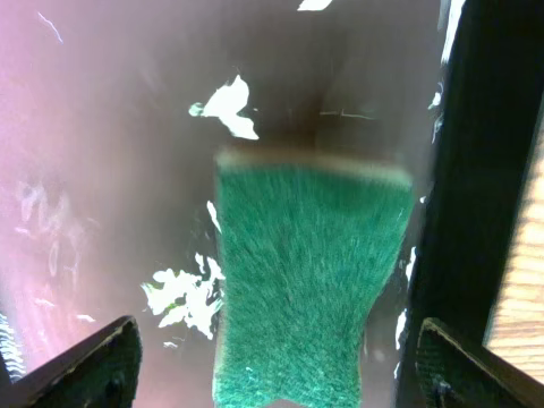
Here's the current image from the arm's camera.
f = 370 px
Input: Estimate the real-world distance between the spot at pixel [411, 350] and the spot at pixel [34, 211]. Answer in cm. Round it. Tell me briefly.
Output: The distance is about 16 cm.
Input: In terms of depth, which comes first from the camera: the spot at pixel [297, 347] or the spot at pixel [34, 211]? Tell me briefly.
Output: The nearer one is the spot at pixel [297, 347].
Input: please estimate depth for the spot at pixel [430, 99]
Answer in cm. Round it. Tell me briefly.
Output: Depth: 12 cm.
